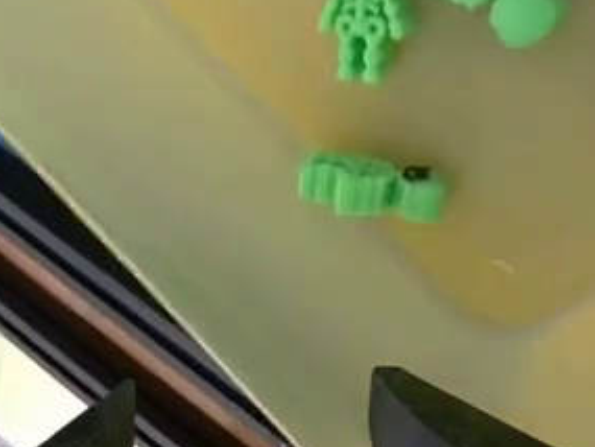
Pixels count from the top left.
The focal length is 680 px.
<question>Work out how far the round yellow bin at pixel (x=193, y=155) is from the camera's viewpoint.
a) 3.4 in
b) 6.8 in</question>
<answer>b) 6.8 in</answer>
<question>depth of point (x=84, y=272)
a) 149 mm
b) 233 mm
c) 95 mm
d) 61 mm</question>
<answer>b) 233 mm</answer>
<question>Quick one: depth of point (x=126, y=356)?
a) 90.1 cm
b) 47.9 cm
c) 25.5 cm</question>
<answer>c) 25.5 cm</answer>
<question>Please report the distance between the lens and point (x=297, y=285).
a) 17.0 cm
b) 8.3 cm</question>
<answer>a) 17.0 cm</answer>
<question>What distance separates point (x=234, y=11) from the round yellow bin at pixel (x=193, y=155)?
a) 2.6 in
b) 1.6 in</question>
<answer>b) 1.6 in</answer>
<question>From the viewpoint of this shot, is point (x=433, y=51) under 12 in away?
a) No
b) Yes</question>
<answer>b) Yes</answer>
